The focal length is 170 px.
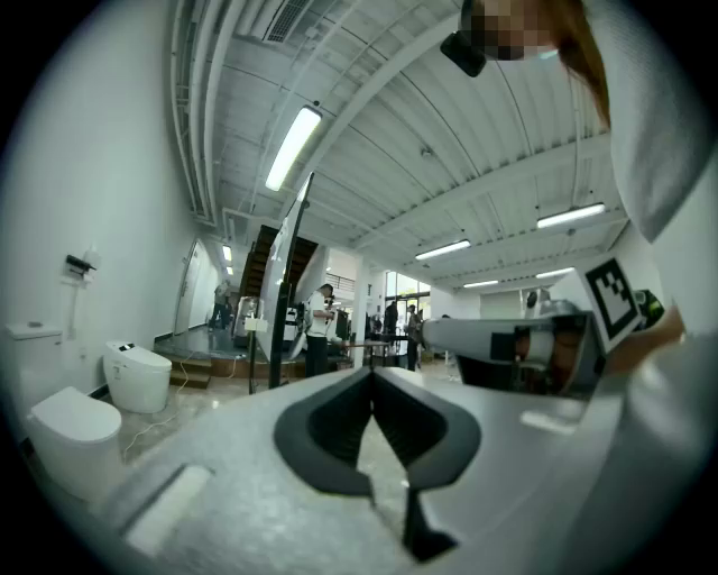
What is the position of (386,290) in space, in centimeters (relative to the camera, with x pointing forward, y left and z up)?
(407.9, -55.4, -10.6)

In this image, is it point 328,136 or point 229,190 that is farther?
point 229,190

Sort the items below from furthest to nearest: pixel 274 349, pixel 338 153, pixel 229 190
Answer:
pixel 229 190 → pixel 338 153 → pixel 274 349

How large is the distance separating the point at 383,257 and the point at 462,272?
2.368m

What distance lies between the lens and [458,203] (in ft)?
7.009

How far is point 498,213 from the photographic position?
2.137 metres

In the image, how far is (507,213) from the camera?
82.23 inches

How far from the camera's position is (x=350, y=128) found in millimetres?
1279

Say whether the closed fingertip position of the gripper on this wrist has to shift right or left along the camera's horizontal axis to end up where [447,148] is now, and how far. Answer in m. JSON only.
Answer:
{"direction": "right", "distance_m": 0.853}

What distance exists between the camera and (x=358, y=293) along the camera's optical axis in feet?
11.329

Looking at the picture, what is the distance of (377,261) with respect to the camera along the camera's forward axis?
3.776 metres

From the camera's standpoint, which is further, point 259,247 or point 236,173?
point 259,247

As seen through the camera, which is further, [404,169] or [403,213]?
[403,213]

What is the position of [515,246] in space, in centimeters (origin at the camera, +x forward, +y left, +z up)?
(282.6, -321.1, 83.6)

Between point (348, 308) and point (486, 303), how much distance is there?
4306mm

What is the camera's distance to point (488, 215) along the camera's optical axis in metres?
2.221

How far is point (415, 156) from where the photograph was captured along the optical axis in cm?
153.2

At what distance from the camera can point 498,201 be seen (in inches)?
74.63

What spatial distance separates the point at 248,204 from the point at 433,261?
403.9 centimetres

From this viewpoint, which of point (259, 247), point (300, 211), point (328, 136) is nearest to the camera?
point (300, 211)

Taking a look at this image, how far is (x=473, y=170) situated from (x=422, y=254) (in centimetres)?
183.4

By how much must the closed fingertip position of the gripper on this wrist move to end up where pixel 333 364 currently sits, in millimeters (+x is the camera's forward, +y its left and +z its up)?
(2679, 533, -1326)

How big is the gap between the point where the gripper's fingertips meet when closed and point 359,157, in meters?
2.117

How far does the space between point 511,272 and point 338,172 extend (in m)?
4.717

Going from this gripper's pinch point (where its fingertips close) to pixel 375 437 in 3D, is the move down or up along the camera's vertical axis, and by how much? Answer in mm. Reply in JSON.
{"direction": "down", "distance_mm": 1254}

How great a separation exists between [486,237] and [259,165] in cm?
395.1

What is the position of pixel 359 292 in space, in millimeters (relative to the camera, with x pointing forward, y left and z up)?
(3435, 84, -135)
